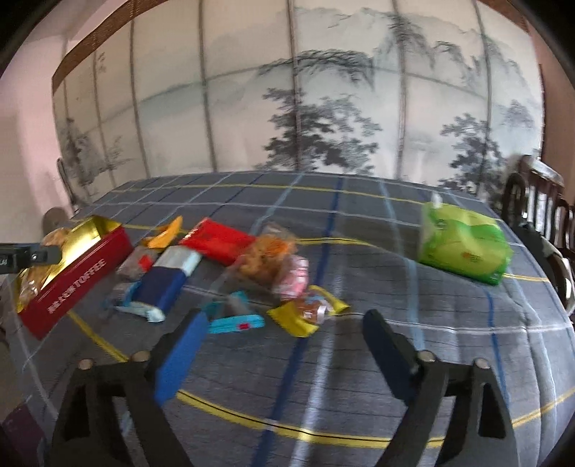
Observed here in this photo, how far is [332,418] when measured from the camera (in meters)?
0.115

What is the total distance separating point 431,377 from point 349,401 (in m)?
0.097

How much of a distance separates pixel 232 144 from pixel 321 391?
115.9 centimetres

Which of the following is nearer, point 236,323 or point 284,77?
point 236,323

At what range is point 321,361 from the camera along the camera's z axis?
0.155m

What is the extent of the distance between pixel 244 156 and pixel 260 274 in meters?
1.006

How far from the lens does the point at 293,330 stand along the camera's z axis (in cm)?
16.8

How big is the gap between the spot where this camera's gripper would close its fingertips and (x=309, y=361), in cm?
6.1

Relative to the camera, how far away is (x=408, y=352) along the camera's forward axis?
0.067 m

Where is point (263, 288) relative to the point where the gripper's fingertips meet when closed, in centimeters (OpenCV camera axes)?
(-2.1, 0.4, 9.2)

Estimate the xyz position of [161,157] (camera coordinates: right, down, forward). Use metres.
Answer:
(-0.759, -0.567, 1.142)

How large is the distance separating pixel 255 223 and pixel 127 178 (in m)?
1.527

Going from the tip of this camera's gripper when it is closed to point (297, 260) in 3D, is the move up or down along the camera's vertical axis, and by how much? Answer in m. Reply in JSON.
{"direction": "up", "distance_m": 0.025}

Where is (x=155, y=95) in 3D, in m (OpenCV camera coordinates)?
(-0.744, -0.898, 0.897)

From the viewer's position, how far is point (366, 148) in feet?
3.002

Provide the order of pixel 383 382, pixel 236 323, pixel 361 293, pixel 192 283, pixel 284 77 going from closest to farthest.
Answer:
1. pixel 383 382
2. pixel 236 323
3. pixel 361 293
4. pixel 192 283
5. pixel 284 77

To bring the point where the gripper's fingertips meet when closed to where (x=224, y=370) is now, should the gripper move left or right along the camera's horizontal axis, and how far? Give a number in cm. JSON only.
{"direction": "left", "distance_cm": 4.8}

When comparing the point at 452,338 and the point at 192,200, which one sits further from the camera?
the point at 192,200

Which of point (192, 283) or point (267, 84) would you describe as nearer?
point (192, 283)

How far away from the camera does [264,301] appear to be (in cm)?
21.5

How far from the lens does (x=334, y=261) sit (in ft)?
0.838

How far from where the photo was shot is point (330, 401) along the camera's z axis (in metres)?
0.126

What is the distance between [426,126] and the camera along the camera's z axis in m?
0.769

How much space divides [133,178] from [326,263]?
159.4 centimetres

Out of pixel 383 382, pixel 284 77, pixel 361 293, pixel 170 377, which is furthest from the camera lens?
pixel 284 77

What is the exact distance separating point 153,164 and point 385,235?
1.411 meters

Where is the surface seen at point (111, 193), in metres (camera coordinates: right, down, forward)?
(-0.665, -0.212, 0.645)
